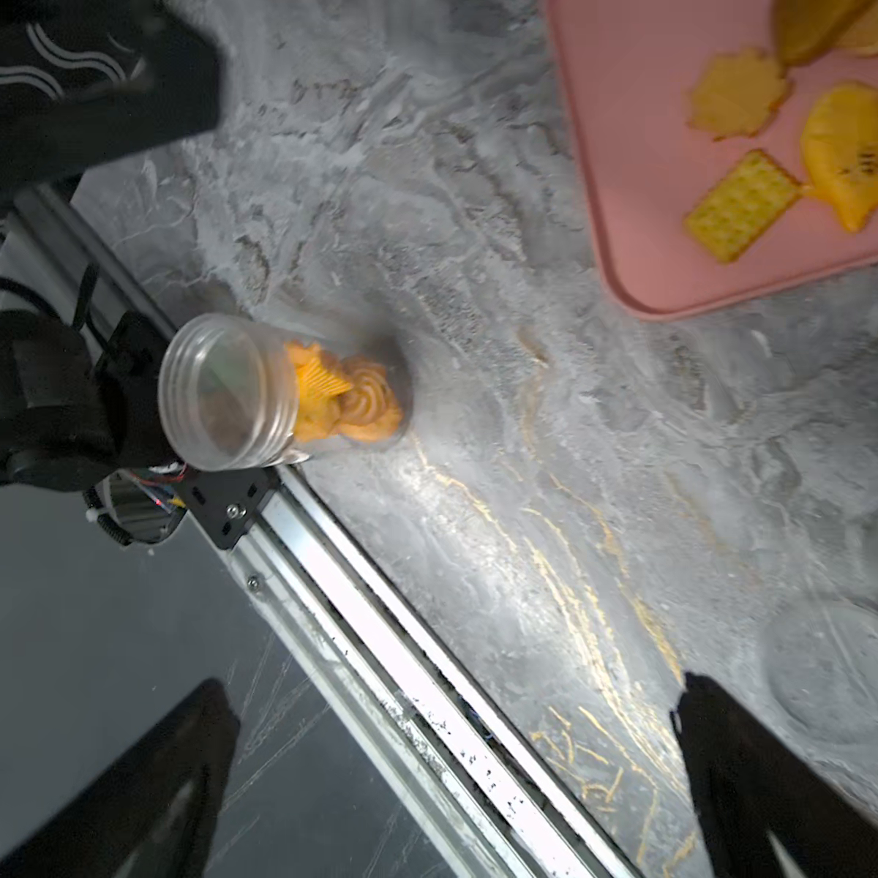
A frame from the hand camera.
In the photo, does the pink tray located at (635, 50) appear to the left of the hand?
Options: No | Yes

No

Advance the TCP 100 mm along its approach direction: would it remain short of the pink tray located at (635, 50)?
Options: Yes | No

Yes

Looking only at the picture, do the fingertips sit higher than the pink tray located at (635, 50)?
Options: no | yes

no

